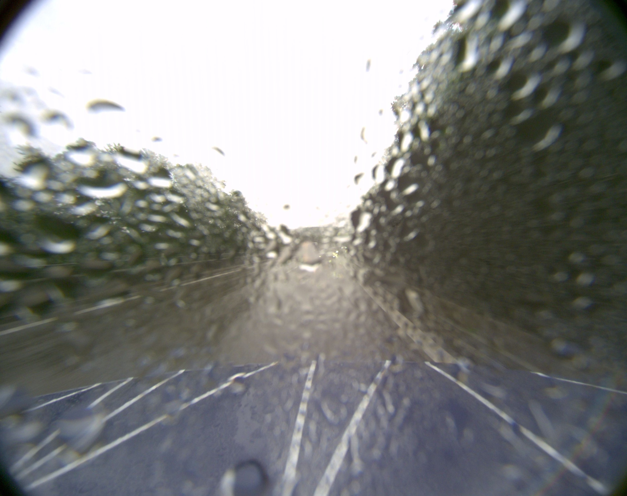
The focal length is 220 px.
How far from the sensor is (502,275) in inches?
156

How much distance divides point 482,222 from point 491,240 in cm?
61

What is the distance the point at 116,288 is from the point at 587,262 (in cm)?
1262

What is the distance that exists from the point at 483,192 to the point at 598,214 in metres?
2.40

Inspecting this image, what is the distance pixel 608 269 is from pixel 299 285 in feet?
27.1

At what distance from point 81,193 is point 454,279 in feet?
80.0

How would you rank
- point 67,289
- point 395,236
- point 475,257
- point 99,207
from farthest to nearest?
point 99,207 > point 395,236 > point 67,289 > point 475,257

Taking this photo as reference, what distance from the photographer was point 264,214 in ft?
128

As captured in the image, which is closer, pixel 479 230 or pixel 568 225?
pixel 568 225

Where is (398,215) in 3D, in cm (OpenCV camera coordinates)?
(418, -174, 1098)

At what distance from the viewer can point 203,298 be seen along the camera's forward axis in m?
7.84

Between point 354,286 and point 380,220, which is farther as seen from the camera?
point 380,220

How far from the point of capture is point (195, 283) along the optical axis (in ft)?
36.6

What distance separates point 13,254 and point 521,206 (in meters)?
18.4

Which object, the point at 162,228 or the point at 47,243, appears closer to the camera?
the point at 47,243

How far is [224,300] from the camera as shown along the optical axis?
24.5 ft

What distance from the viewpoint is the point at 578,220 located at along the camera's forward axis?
116 inches

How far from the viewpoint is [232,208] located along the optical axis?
34867mm

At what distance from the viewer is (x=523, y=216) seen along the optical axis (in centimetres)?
382

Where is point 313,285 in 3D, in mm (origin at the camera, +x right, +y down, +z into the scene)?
(-50, 1457, 9233)

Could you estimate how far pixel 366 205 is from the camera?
25.8 meters

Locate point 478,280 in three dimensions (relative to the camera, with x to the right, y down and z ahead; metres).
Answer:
(3.36, 0.60, 4.51)

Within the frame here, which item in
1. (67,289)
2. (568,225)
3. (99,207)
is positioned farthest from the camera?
(99,207)
